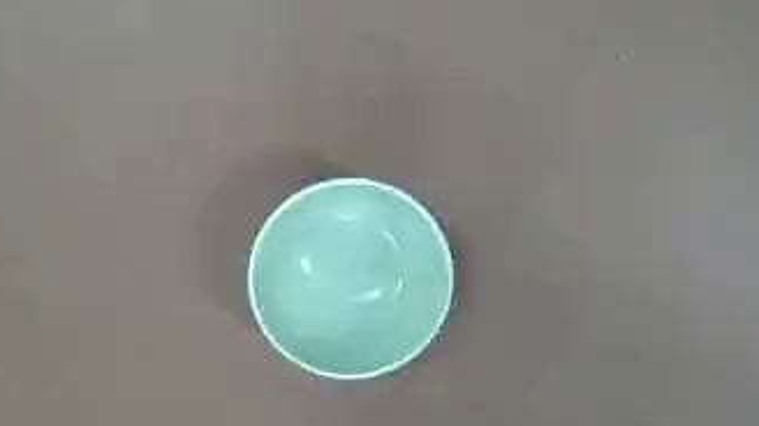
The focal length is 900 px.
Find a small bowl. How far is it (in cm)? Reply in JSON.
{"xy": [352, 278], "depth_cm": 56.8}
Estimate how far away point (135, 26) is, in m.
0.553
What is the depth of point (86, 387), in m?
0.600
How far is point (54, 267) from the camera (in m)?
0.584
